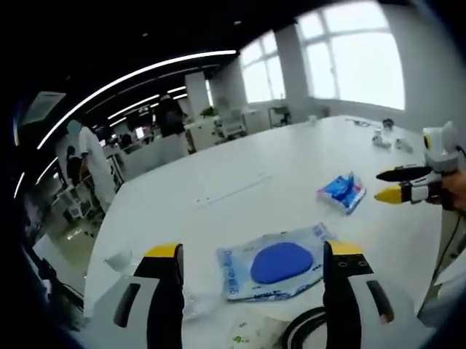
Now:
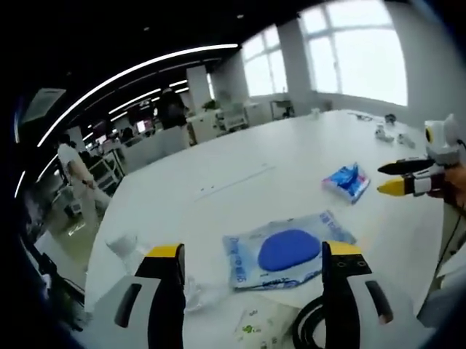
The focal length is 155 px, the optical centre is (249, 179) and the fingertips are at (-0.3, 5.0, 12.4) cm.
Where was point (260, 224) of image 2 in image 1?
[254, 237]
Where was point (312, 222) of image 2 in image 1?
[304, 235]
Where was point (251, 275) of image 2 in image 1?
[243, 288]
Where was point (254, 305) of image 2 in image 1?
[244, 317]
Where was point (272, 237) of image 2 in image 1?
[265, 250]
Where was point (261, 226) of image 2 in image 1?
[255, 239]
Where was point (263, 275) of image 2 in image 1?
[255, 288]
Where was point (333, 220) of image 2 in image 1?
[326, 233]
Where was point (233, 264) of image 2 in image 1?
[226, 276]
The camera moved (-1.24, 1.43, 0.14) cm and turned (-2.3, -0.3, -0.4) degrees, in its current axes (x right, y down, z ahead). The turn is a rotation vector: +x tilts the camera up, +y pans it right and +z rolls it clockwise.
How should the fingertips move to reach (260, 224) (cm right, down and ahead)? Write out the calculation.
Match in image 1: (254, 237)
Lens distortion: small
Without the rotation = (254, 237) rotated by (2.3, 0.3, 0.4) degrees = (254, 230)
Parallax in x = 254 - 260 = -6 px, too small to triangulate
Depth ≈ 31.7 cm
Right of the camera ≈ 2.3 cm
Down from the camera ≈ 9.5 cm
From the fingertips = (right, down, depth) - fingertips = (2.3, 9.5, 31.7) - (-0.3, 5.0, 12.4) = (2.6, 4.5, 19.3) cm
Between the fingers? no
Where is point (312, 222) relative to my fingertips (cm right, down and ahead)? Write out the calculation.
Match in image 1: (304, 235)
Lens distortion: small
Without the rotation = (304, 235) rotated by (2.3, 0.3, 0.4) degrees = (304, 229)
Parallax in x = 304 - 312 = -8 px, too small to triangulate
Depth ≈ 27.9 cm
Right of the camera ≈ 12.3 cm
Down from the camera ≈ 8.4 cm
From the fingertips = (right, down, depth) - fingertips = (12.3, 8.4, 27.9) - (-0.3, 5.0, 12.4) = (12.6, 3.4, 15.5) cm
Between the fingers? no
